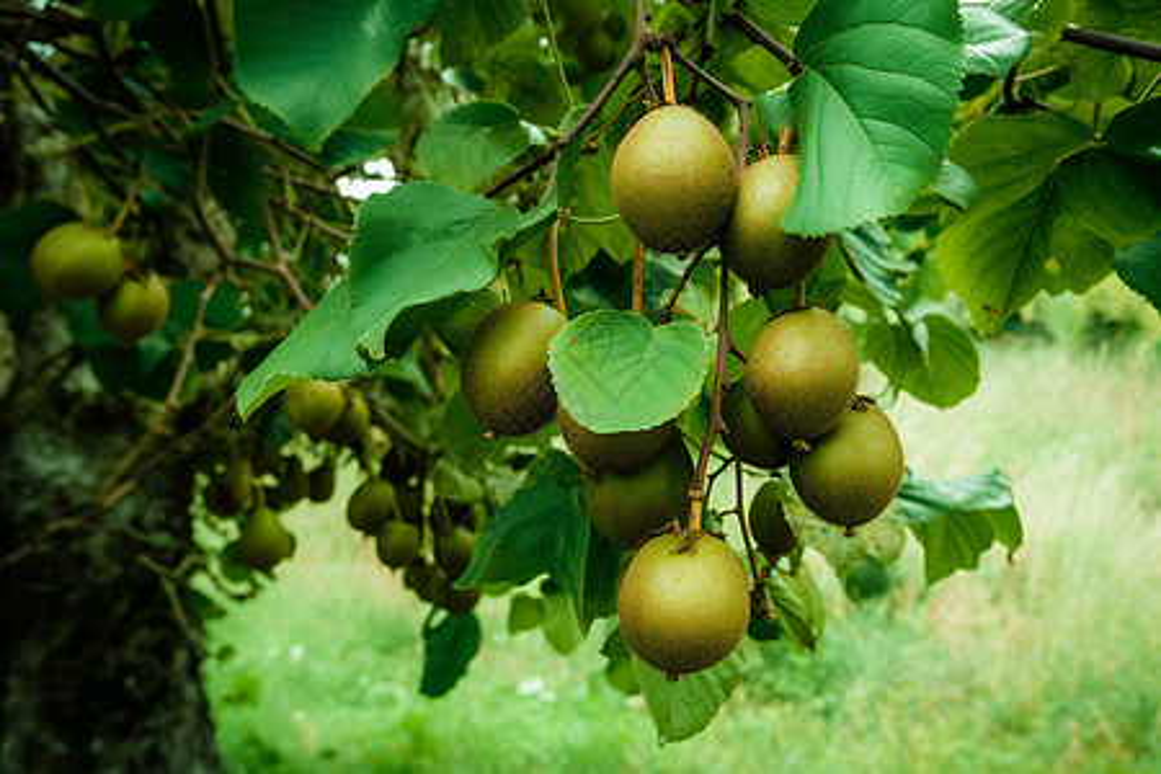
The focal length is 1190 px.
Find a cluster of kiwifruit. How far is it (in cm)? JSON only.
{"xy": [416, 532], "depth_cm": 103.0}
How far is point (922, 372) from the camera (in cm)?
81.1
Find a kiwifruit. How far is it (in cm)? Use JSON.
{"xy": [674, 179], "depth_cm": 43.7}
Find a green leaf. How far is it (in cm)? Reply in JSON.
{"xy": [1007, 212], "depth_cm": 63.0}
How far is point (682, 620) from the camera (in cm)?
43.0
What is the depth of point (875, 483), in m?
0.476
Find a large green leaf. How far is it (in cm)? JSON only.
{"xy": [419, 254], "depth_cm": 44.9}
